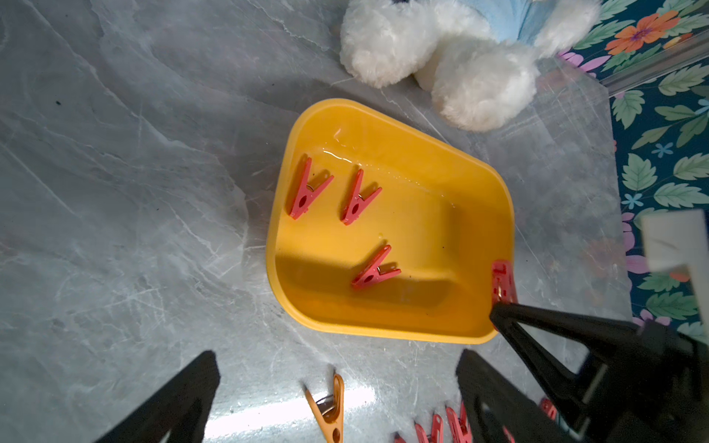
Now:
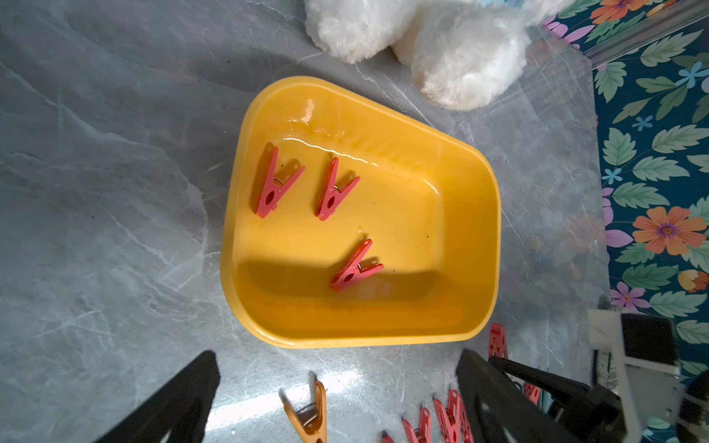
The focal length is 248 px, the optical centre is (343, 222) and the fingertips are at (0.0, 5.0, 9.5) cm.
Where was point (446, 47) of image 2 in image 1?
[464, 76]
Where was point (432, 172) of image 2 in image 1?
[449, 187]
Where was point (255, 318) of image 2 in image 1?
[292, 302]
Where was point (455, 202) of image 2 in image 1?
[470, 217]
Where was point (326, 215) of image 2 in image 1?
[350, 220]
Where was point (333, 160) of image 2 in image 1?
[358, 171]
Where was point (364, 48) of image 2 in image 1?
[390, 75]
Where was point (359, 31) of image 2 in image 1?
[387, 61]
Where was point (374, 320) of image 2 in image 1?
[392, 319]
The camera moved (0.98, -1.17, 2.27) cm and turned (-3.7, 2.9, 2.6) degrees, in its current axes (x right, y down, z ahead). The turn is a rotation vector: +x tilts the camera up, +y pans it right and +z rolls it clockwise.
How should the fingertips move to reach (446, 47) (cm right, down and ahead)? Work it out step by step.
Same point in image 1: (464, 76)
Lens distortion: small
Without the rotation = (464, 76) rotated by (3.7, -2.9, -2.6) degrees = (446, 52)
Shift in y = 52 − 47 = 5 px, too small to triangulate
Depth by eye ≈ 17.2 cm
Right of the camera ≈ 7.2 cm
Down from the camera ≈ -11.4 cm
Offset = (right, down, depth) − fingertips = (7.2, -11.4, 17.2) − (0.0, 5.0, 9.5) = (7.2, -16.4, 7.7) cm
If I closed now, would that point be between the fingertips? no
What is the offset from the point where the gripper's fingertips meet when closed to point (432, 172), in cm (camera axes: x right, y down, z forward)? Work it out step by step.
Same point in image 1: (449, 187)
Lens distortion: small
Without the rotation = (449, 187) rotated by (3.7, -2.9, -2.6) degrees = (434, 167)
Shift in y = 167 − 172 = -5 px, too small to triangulate
Depth by eye ≈ 27.6 cm
Right of the camera ≈ 9.9 cm
Down from the camera ≈ -5.2 cm
Offset = (right, down, depth) − fingertips = (9.9, -5.2, 27.6) − (0.0, 5.0, 9.5) = (9.9, -10.2, 18.1) cm
If I closed now, would that point be between the fingertips? no
